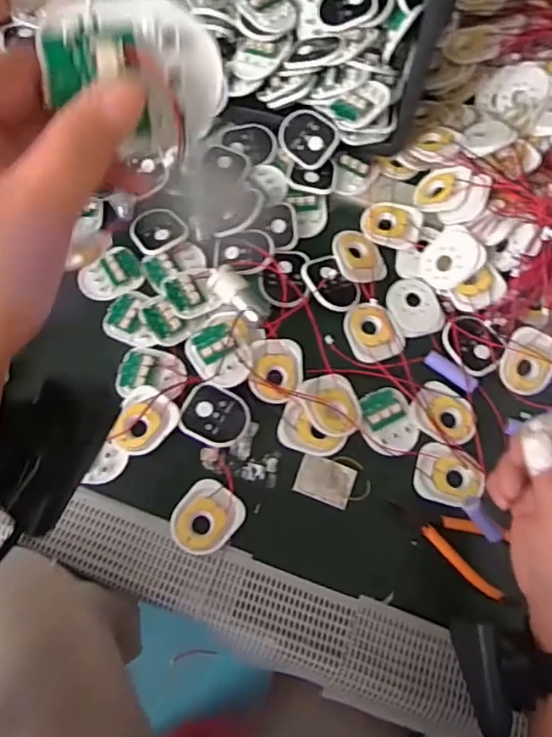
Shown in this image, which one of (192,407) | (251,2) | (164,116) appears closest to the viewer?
(164,116)

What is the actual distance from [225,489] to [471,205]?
350mm

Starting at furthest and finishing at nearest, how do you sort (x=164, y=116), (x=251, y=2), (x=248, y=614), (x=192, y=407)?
(x=251, y=2), (x=192, y=407), (x=248, y=614), (x=164, y=116)

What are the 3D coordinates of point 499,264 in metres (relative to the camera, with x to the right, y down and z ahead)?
(0.210, -0.098, 0.536)

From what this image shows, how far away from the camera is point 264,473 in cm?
48.9

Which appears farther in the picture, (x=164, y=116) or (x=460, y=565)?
(x=460, y=565)

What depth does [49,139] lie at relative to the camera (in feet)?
0.57

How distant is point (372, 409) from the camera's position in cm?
51.0

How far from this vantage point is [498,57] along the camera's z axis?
62.3 centimetres

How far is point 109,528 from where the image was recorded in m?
0.46

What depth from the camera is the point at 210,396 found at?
498 mm

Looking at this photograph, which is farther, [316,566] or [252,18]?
[252,18]

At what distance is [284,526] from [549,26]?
579mm

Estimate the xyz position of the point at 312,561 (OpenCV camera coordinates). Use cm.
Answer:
(3.0, 15.7, 46.5)

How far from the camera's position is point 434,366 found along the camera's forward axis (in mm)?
520

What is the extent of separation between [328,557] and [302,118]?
42.2 cm

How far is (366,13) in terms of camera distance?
1.775ft

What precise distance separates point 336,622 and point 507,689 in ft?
0.44

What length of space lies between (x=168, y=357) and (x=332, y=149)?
0.27 m

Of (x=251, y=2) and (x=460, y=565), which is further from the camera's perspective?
(x=251, y=2)

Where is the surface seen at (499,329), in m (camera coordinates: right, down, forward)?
(0.210, -0.037, 0.533)

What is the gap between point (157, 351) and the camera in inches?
20.29

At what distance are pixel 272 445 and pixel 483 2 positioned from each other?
560mm
